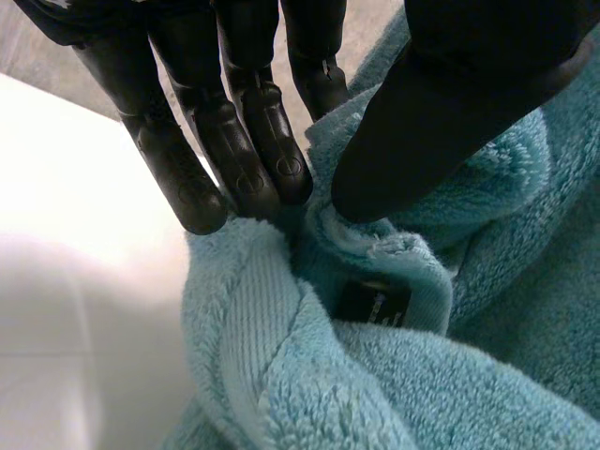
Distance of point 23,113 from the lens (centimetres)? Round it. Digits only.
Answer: 39
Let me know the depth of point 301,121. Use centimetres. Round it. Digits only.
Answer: 79
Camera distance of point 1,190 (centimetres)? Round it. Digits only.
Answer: 27
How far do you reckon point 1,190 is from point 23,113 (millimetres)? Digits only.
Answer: 172
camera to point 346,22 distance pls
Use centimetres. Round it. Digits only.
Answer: 74
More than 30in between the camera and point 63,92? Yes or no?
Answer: no
